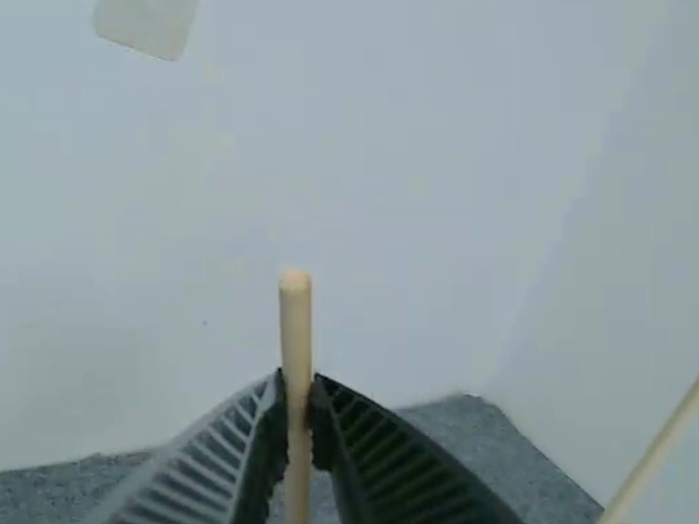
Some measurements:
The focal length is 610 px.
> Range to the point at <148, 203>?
About 17.1 in.
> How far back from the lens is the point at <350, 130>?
19.8 in or so.
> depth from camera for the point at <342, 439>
I'd say 4.2 in.
